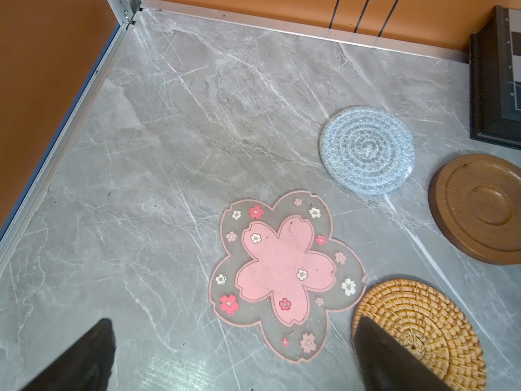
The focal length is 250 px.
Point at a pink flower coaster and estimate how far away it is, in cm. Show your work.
Location: (289, 275)
Endpoints: (220, 226), (349, 308)
Size in the image = √((349 − 220)² + (308 − 226)²) = 153 px
True size ≈ 14.7 cm
Distance = focal length × true size / size in the image = 250 × 14.7 / 153 = 24.0 cm
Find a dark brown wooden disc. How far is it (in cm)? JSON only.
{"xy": [490, 206], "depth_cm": 25.7}
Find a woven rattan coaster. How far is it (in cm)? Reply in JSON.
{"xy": [412, 311], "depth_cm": 23.0}
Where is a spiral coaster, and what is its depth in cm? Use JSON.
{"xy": [367, 157], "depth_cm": 28.2}
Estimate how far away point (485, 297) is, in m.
0.235
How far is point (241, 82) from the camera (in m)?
0.335
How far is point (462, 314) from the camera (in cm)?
22.4
